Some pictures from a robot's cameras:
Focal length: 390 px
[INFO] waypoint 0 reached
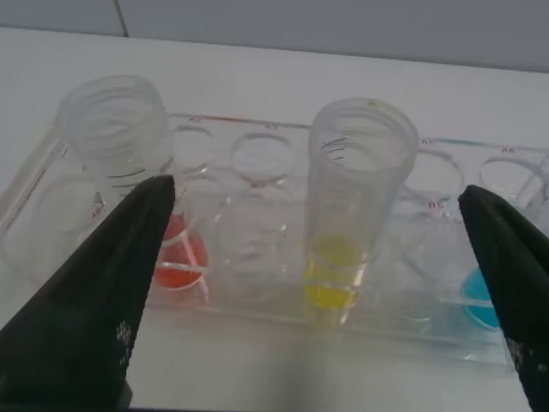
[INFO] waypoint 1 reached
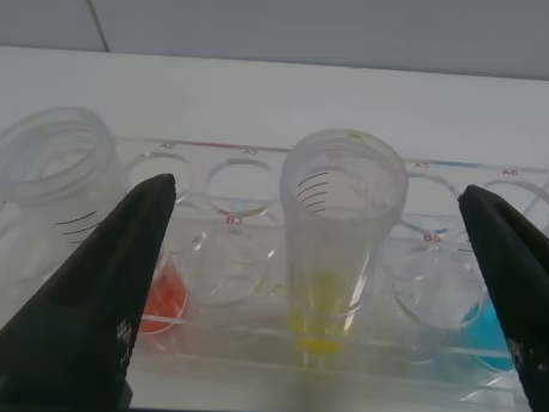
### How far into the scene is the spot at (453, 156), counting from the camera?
0.265 meters

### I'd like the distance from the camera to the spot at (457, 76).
0.323 meters

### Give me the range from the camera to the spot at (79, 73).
0.338 meters

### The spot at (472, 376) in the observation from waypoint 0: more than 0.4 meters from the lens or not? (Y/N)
N

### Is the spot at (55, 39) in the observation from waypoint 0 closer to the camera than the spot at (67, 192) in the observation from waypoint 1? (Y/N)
N

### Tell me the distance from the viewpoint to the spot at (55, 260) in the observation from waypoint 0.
0.231 meters

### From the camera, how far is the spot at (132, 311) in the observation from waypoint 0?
0.092 meters

